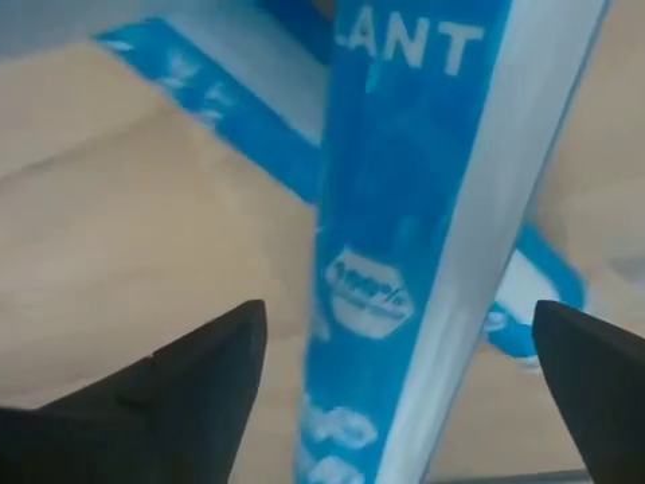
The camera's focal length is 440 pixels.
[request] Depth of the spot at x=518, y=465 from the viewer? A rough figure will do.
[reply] Roughly 0.27 metres.
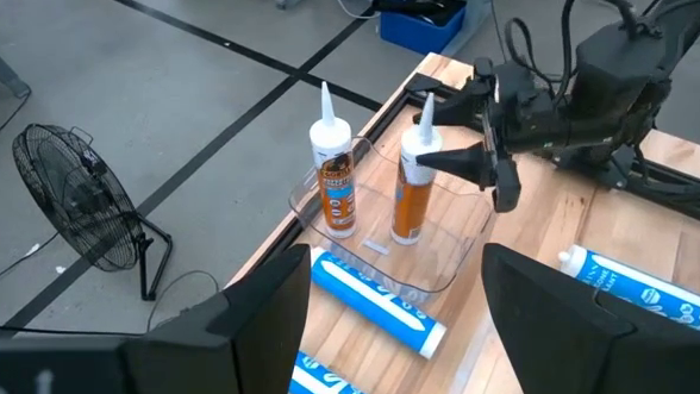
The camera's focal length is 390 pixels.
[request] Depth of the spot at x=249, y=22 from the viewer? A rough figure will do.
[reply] Roughly 2.62 metres.
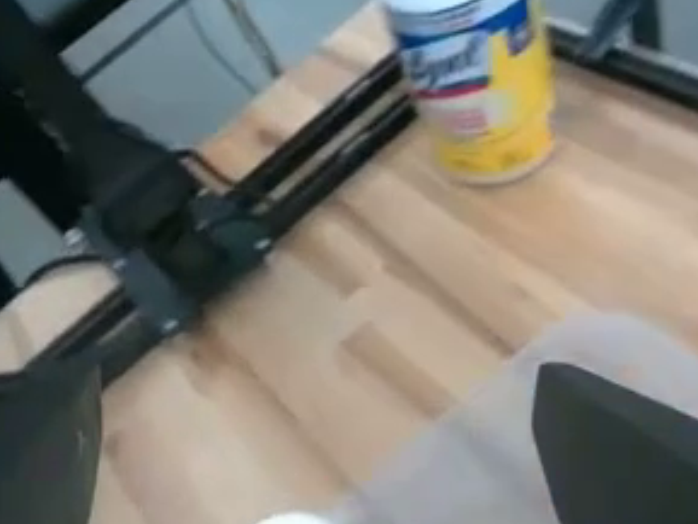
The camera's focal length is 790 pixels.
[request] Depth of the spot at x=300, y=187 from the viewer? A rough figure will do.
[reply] Roughly 0.72 metres.
